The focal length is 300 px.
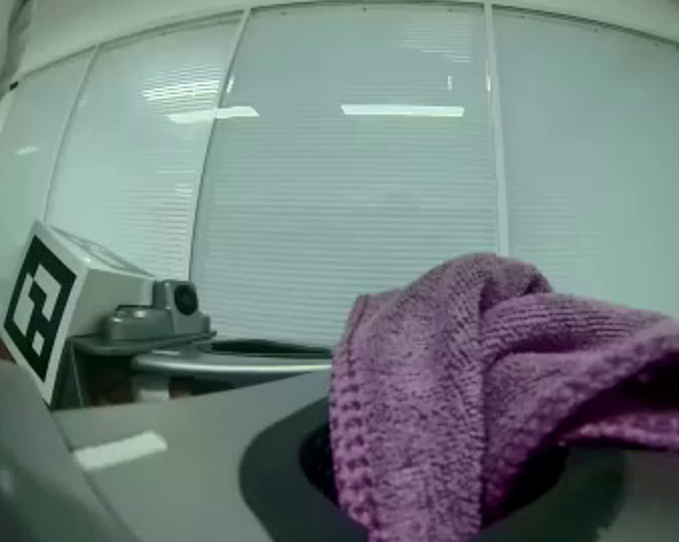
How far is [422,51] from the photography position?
97.4 cm

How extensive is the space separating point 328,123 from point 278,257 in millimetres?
519

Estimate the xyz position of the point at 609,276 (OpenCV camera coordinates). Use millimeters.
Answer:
(923, 64, 796)

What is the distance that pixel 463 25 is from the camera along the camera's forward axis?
925 millimetres

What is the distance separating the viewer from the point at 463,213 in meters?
0.935

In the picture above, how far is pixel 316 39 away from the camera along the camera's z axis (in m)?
1.103

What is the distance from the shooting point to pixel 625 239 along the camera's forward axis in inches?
30.33

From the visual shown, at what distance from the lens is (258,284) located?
3.715 ft

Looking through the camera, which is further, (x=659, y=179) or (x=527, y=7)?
(x=527, y=7)

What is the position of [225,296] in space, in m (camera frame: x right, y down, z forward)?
(-0.413, 0.096, 1.168)

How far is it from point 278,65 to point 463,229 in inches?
40.30

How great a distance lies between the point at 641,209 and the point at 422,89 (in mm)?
989

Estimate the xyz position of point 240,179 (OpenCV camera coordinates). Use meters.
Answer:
(-0.389, -0.330, 1.166)

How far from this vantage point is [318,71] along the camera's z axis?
109.4 centimetres

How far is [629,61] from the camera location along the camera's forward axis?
70.7 cm

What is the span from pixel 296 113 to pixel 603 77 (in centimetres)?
130.7

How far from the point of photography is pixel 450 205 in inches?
37.23

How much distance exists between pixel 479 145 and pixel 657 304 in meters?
0.930

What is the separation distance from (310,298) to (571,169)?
3.421 ft

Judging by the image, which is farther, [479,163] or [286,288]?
[286,288]
